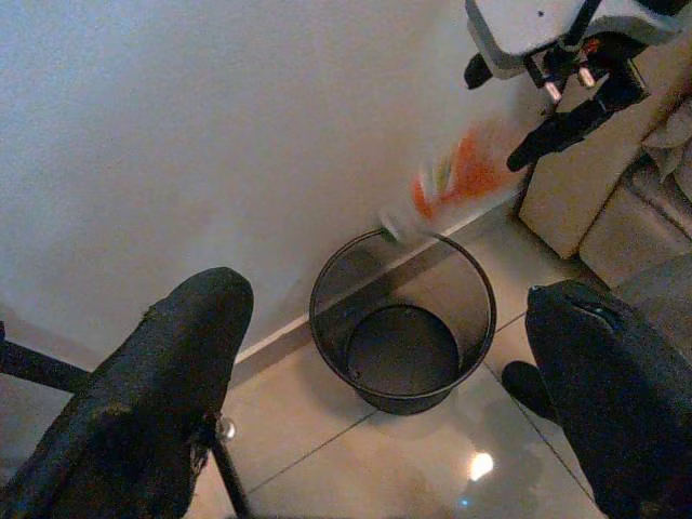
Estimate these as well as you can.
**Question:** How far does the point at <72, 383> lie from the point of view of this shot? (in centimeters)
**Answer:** I'd estimate 48 cm.

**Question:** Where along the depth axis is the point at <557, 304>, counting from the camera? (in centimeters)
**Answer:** About 9 cm.

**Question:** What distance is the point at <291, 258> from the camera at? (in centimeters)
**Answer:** Around 64 cm.

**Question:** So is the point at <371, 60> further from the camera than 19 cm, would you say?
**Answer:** yes

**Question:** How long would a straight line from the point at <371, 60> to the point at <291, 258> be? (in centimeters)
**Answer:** Somewhere around 30 cm.

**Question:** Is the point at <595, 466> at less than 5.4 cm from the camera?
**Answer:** no

